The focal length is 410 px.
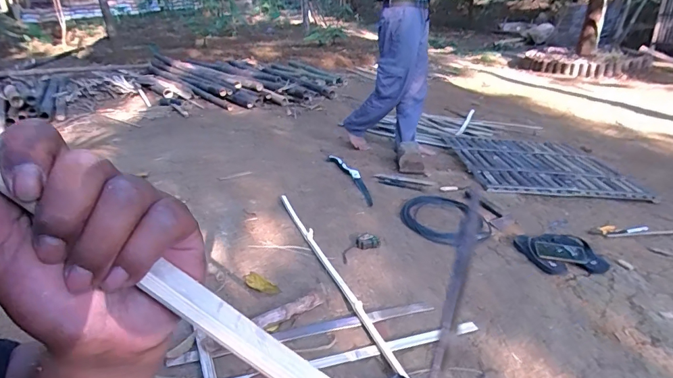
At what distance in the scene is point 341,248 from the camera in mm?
1601

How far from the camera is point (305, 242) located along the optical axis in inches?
63.51

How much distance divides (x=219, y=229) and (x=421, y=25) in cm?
150.6

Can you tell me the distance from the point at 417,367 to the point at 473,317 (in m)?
0.277

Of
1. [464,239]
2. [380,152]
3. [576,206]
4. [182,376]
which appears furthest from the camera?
[380,152]

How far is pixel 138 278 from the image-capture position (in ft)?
0.603

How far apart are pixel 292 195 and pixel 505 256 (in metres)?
0.986

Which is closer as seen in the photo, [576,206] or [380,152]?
[576,206]

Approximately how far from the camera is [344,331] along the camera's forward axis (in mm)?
1197

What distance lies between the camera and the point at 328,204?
194.9 cm

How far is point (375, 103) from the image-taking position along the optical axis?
7.914 ft

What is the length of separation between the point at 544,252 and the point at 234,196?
4.421 feet

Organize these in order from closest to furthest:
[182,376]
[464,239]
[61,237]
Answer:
[61,237] < [182,376] < [464,239]

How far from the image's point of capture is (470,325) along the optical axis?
1.222 meters

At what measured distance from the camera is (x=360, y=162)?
8.004ft

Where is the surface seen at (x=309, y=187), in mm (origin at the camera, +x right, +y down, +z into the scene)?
(-137, -9, 2078)

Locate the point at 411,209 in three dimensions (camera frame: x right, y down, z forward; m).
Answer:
(0.339, 0.093, 1.880)

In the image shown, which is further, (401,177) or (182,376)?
(401,177)

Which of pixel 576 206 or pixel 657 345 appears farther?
pixel 576 206

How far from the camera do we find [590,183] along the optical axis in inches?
89.52

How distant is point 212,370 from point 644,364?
1153 mm

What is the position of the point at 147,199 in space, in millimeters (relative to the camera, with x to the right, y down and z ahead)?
(-90, 5, 192)

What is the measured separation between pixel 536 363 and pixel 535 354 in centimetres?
3.0
